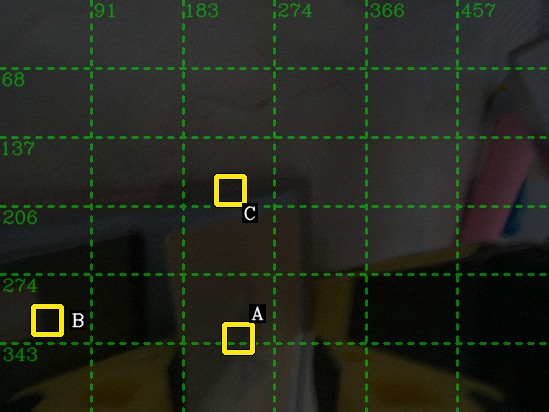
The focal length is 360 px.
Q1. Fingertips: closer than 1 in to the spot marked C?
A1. no

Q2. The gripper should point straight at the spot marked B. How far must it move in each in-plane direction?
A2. The move is 1.7 in to the left and 0.9 in up.

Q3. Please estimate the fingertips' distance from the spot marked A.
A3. Roughly 0.3 in.

